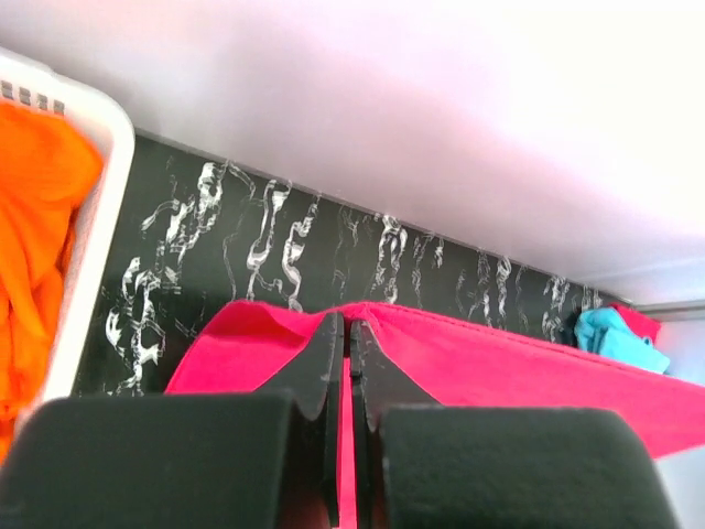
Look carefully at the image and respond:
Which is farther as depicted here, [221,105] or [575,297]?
[575,297]

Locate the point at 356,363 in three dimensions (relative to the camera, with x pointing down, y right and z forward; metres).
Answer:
(0.021, 0.001, 0.098)

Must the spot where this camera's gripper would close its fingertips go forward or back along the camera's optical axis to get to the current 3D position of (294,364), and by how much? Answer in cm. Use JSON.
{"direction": "back", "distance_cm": 5.3}

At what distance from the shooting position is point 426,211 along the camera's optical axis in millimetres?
535

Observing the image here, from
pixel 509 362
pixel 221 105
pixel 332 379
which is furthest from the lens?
pixel 221 105

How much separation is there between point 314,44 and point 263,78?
58mm

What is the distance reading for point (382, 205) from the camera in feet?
1.74

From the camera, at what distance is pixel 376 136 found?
0.38 meters

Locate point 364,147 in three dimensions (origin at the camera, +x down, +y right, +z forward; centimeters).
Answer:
(-11.4, 0.9, 40.2)

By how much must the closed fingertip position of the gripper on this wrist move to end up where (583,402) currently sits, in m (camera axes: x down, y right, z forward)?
(0.050, 0.121, 0.072)

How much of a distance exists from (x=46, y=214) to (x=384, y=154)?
0.28 metres

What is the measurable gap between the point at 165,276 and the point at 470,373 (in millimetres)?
320

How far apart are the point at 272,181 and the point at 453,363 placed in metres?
0.35

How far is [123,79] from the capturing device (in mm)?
341

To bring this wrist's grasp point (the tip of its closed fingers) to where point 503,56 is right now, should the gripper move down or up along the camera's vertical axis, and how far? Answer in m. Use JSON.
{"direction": "up", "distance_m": 0.155}

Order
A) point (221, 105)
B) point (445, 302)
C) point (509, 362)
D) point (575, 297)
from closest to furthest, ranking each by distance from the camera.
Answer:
point (509, 362) < point (221, 105) < point (445, 302) < point (575, 297)

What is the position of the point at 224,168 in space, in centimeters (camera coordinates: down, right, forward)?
(-10.8, -14.0, 46.0)

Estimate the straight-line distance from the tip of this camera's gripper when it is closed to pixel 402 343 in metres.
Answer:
0.04

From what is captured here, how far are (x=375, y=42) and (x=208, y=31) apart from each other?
11.0 centimetres

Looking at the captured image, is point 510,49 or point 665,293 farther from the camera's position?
point 665,293

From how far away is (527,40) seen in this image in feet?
0.85

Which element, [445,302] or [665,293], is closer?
[445,302]

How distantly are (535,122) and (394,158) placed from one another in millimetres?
131

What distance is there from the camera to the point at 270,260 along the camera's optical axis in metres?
0.47

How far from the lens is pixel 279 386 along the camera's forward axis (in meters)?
0.08

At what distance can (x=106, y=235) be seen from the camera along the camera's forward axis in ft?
0.98

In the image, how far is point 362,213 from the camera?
0.55 m
